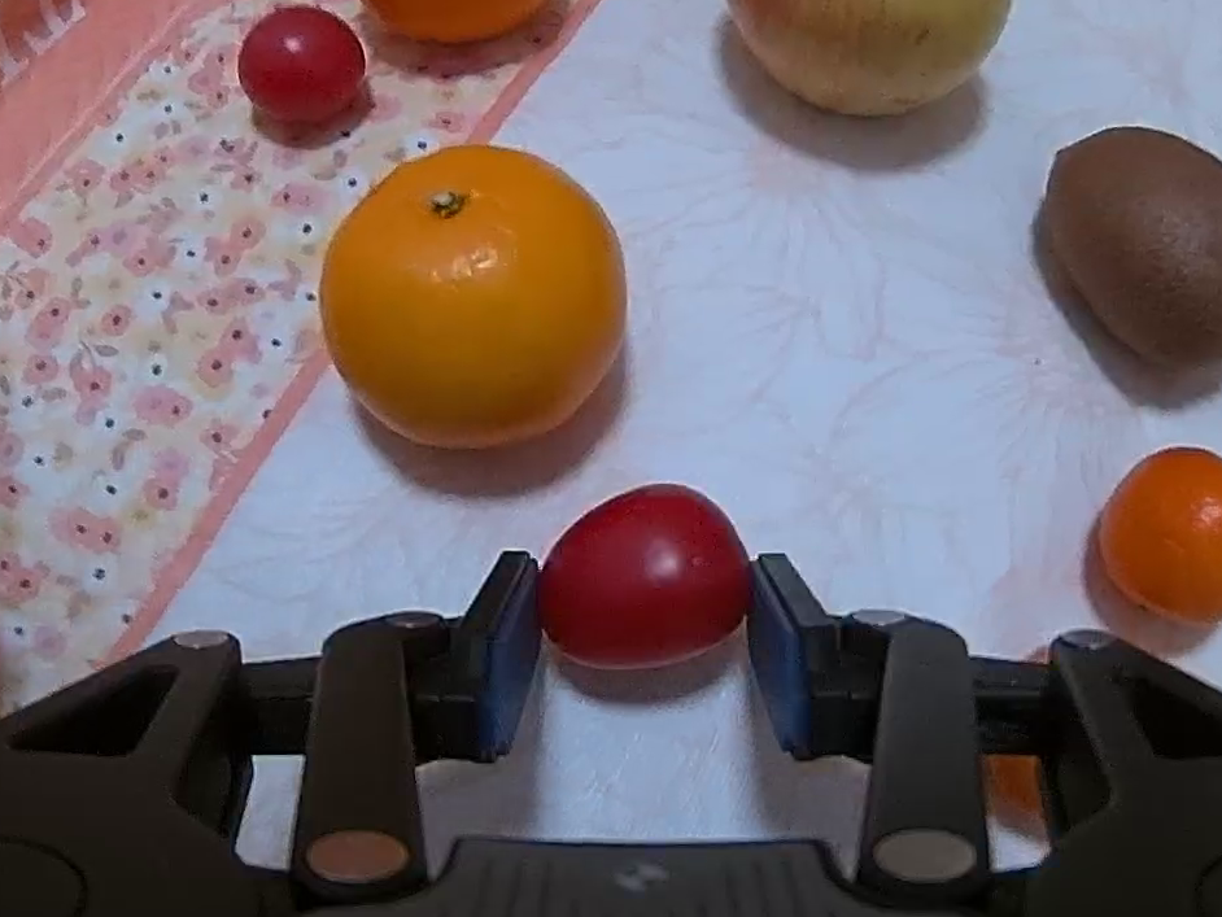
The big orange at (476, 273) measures 0.06 m across.
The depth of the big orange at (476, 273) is 0.16 m.
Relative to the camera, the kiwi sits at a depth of 0.19 m.
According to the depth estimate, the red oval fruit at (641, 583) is 0.13 m from the camera.
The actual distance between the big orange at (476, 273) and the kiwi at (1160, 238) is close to 0.14 m.
